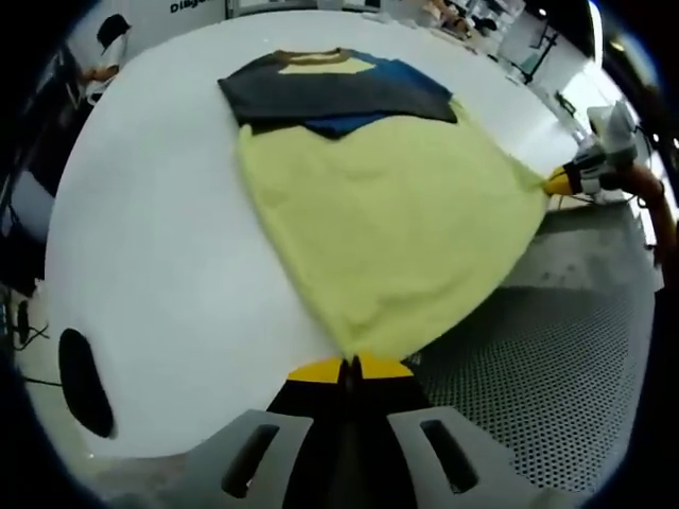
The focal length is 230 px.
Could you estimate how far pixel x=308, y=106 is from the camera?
20.2 cm.
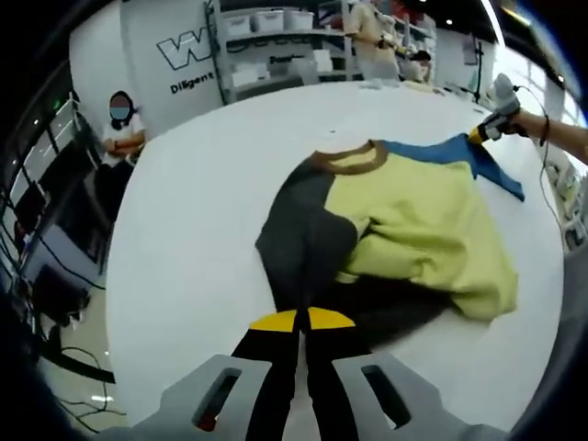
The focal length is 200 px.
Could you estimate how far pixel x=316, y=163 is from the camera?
27.4 cm.
